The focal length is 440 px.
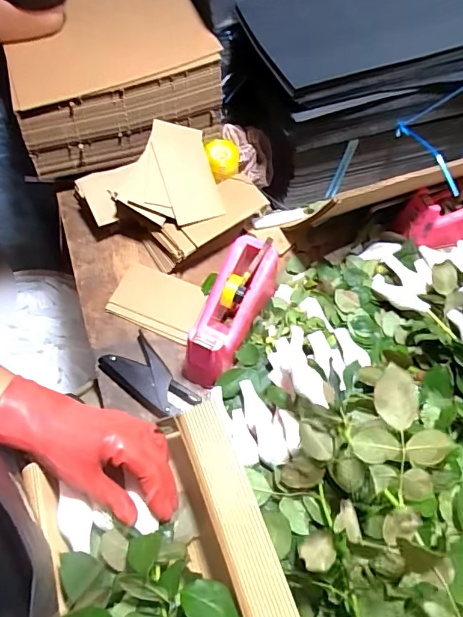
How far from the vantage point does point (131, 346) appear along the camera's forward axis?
26.33 inches

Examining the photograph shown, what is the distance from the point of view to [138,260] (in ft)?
2.422

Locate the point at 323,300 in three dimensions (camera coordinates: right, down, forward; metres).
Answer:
(0.141, -0.012, 0.679)

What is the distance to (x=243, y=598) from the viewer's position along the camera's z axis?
1.217ft

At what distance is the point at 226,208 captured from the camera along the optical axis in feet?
2.357

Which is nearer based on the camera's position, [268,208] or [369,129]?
[369,129]

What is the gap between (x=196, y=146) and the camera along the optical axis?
722 millimetres

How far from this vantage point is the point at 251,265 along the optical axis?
64.0 cm

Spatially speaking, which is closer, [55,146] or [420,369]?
[420,369]

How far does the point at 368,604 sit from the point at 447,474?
0.169m

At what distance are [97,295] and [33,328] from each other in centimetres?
56.4

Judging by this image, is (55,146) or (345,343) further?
(55,146)

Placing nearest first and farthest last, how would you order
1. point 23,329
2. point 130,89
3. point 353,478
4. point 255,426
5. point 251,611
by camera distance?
1. point 251,611
2. point 353,478
3. point 255,426
4. point 130,89
5. point 23,329

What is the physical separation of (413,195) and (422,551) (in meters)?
0.527

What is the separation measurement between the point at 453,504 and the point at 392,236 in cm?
40.3

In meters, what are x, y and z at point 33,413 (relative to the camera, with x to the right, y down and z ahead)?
(-0.186, 0.099, 0.419)

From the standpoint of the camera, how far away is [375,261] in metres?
0.711

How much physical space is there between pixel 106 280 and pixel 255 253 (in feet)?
0.833

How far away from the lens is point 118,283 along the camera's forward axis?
0.720m

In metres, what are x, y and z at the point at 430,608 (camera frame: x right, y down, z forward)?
(0.152, 0.229, 0.338)

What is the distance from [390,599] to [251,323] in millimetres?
361

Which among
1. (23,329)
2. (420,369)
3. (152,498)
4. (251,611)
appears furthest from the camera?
(23,329)

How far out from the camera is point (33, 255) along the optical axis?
3.999ft
